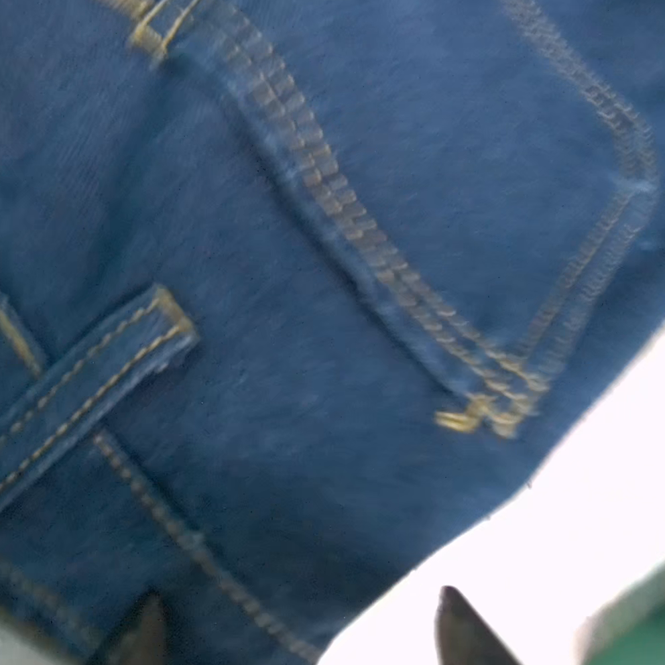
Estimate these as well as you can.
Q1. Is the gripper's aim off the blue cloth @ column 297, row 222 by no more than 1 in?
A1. no

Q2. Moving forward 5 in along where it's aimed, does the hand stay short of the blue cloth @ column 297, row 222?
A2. no

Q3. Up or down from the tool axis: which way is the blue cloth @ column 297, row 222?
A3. up

